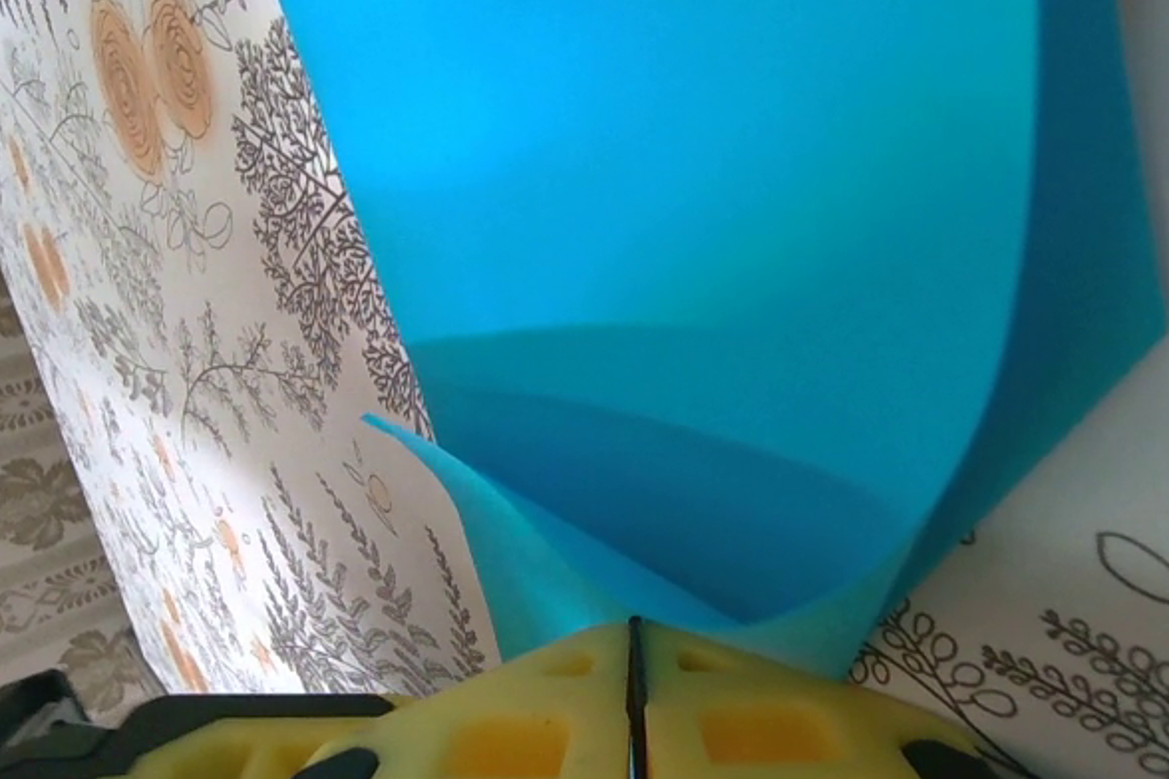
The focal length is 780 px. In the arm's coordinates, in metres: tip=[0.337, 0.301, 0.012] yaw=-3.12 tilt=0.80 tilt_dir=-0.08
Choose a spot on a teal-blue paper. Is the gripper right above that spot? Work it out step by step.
Teal-blue paper: pixel (746, 181)
Going straight down, the gripper lands at: (649, 650)
Gap right in the picture: about 0.013 m
Gap up in the picture: about 0.058 m
Picture right, in the arm's axes = (cos(yaw), sin(yaw)) = (cos(-3.12), sin(-3.12)) = (-1.000, -0.022)
Picture up, in the arm's axes = (-sin(yaw), cos(yaw)) = (0.022, -1.000)
Move = gap right * picture right + gap up * picture up = 0.013 * (-1.000, -0.022) + 0.058 * (0.022, -1.000) = (-0.012, -0.058) m
Target = tip + move = (0.337, 0.301) + (-0.012, -0.058) = (0.325, 0.243) m
Distance to move = sqrt((-0.012)^2 + (-0.058)^2) = 0.059 m
Lined up (within 0.02 m)? 0.059 >= 0.02, so no
